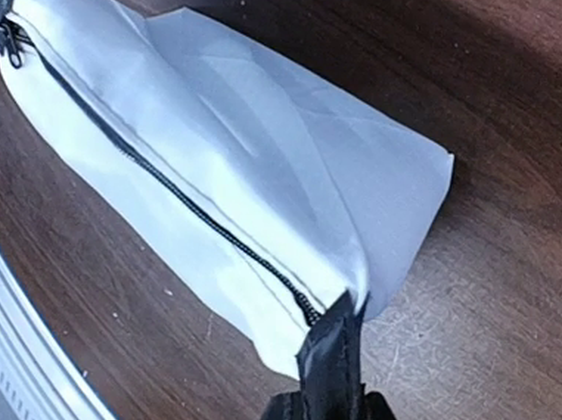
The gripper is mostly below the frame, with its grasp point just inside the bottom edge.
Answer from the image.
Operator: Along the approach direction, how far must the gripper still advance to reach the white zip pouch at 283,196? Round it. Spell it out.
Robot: three centimetres
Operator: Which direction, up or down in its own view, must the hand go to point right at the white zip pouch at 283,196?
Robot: up
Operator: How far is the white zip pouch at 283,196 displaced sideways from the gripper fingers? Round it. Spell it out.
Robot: left by one centimetre
